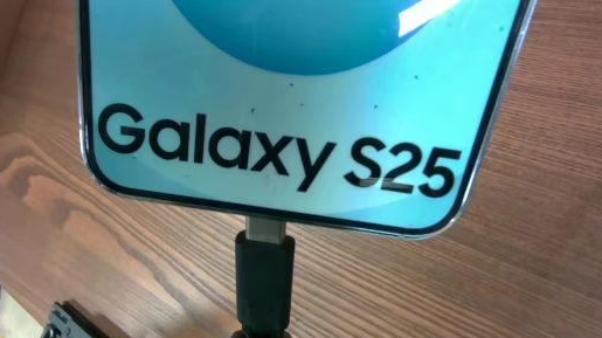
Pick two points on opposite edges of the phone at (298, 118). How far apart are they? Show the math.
Physical span ≈ 7.8 cm
Edges: (81, 118), (493, 118)
Apparent span = 493 − 81 = 412 px
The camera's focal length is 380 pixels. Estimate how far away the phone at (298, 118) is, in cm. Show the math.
Distance from the camera = focal length × physical span / apparent span = 380 × 7.8 / 412 = 7.2 cm
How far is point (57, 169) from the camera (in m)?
0.581
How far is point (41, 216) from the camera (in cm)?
58.5
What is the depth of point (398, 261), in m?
0.332
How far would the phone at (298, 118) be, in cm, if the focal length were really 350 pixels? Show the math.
Distance from the camera = focal length × physical span / apparent span = 350 × 7.8 / 412 = 6.6 cm
